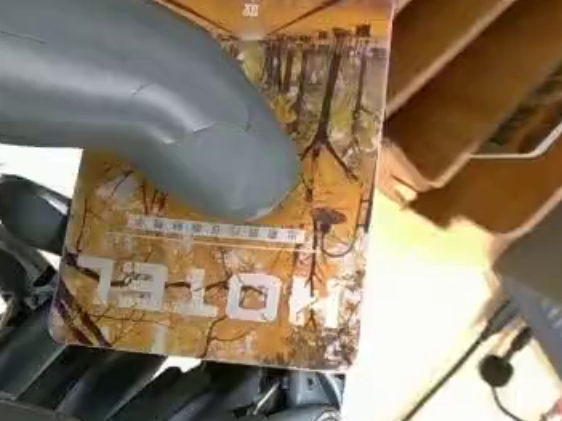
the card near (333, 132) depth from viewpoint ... 12 centimeters
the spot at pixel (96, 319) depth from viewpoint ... 12 centimeters
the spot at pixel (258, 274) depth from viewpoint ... 12 centimeters
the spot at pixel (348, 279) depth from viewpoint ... 12 centimeters
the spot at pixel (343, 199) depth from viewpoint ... 12 centimeters
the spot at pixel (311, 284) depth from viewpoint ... 12 centimeters
